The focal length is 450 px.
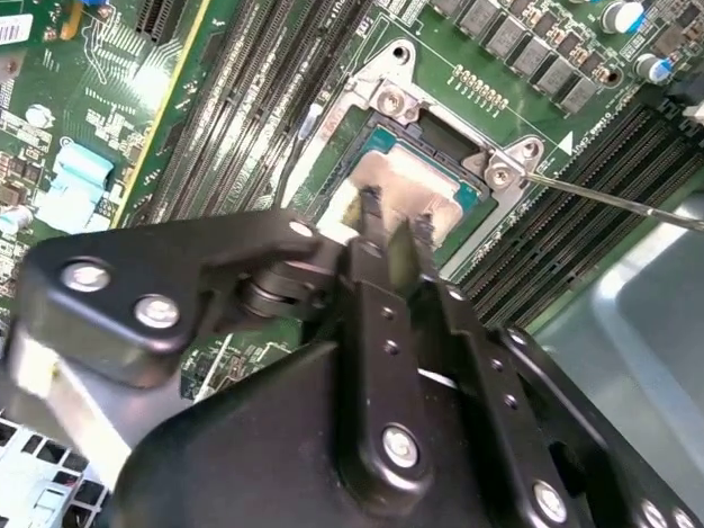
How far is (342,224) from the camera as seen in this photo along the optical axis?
0.159 metres

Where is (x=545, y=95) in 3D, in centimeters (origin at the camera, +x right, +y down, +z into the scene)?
(6.3, -5.5, 14.5)

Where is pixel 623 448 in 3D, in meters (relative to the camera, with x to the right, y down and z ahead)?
(0.057, 0.039, 0.093)

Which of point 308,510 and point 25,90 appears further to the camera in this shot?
point 25,90

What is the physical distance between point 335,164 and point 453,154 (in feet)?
0.136

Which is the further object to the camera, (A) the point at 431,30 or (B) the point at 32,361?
(A) the point at 431,30

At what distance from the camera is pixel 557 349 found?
18.7cm

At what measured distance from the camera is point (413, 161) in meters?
0.151

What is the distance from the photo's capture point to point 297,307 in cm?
11.0

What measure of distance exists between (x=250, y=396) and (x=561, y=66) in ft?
0.436

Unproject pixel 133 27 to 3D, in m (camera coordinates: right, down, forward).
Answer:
(-0.068, -0.073, 0.137)

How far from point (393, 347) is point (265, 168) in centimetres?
9.8

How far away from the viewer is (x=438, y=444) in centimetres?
7.6

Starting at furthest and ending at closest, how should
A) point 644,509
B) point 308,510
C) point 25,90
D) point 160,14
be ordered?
point 25,90, point 160,14, point 644,509, point 308,510

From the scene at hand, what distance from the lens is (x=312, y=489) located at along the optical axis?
0.189ft

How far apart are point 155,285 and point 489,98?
0.122 metres

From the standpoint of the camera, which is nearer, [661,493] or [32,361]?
[32,361]

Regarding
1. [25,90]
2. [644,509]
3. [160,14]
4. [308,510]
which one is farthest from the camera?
[25,90]

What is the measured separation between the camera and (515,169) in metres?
0.154

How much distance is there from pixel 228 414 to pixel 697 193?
18.3 centimetres

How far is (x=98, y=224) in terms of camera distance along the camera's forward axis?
6.83 inches

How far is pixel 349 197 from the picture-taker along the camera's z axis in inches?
6.21

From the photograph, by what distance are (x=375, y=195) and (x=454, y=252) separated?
0.147 feet
